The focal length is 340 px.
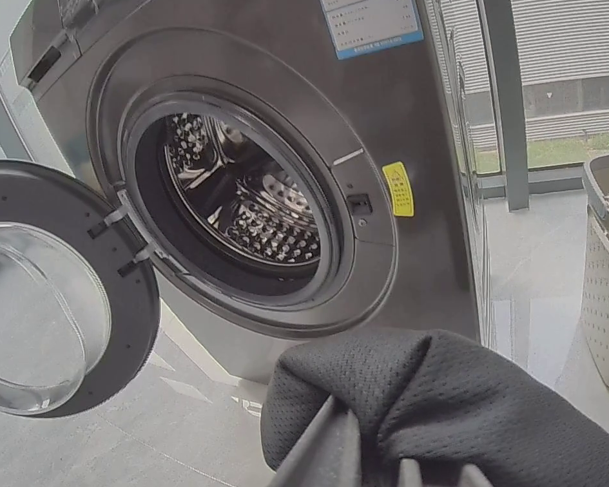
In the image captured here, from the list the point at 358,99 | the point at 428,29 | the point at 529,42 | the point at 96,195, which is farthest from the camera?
the point at 529,42

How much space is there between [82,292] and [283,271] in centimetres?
31.6

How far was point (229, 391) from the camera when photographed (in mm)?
808

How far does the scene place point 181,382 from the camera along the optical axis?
35.11 inches

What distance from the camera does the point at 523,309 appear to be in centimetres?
63.9

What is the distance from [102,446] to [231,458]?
0.436 m

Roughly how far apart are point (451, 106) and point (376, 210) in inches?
4.89

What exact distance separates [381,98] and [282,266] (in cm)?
36.7

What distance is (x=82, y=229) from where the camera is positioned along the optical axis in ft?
1.554

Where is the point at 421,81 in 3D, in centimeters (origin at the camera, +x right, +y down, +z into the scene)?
(8.3, -11.9, 21.6)

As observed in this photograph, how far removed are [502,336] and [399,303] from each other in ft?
1.312

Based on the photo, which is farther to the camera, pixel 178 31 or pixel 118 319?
pixel 118 319

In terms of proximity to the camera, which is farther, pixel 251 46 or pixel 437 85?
pixel 251 46

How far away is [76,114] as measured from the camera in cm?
41.6

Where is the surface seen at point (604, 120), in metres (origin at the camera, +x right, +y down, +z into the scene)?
(0.911, -0.369, 0.720)

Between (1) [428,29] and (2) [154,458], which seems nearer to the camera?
(1) [428,29]

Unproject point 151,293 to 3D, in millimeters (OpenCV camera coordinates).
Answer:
(-261, 87, 560)

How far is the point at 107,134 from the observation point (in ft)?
1.391

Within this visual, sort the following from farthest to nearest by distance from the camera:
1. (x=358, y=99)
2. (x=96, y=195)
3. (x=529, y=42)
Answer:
(x=529, y=42), (x=96, y=195), (x=358, y=99)

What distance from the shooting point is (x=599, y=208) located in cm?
33.8

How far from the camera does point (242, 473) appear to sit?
624 mm

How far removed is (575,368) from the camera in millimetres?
485

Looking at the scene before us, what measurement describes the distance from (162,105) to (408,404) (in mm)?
373
